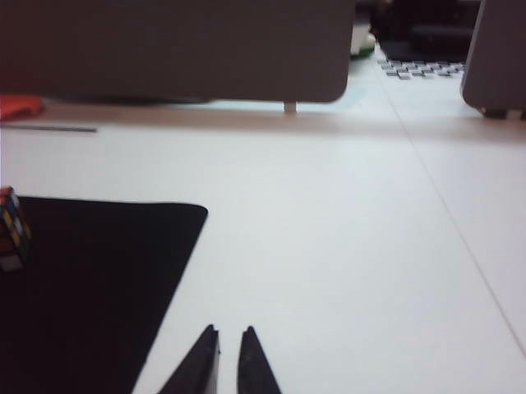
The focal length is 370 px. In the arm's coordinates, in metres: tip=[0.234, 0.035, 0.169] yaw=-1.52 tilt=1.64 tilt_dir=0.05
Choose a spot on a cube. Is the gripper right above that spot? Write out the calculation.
Cube: pixel (15, 233)
Spot straight below the gripper: below the image
Offset right in the image ≈ -0.221 m
Offset up in the image ≈ 0.210 m
Image right, in the arm's axes = (cos(yaw), sin(yaw)) = (cos(-1.52), sin(-1.52)) = (0.051, -0.999)
Image up, in the arm's axes = (-sin(yaw), cos(yaw)) = (0.999, 0.051)
Move = offset right × image right + offset up × image up = -0.221 × (0.051, -0.999) + 0.210 × (0.999, 0.051) = (0.199, 0.231) m
Target = tip + move = (0.234, 0.035) + (0.199, 0.231) = (0.433, 0.266) m
Length of the move = √(0.199² + 0.231²) = 0.305 m
Lined up (within 0.02 m)? 0.305 ≥ 0.02, so no
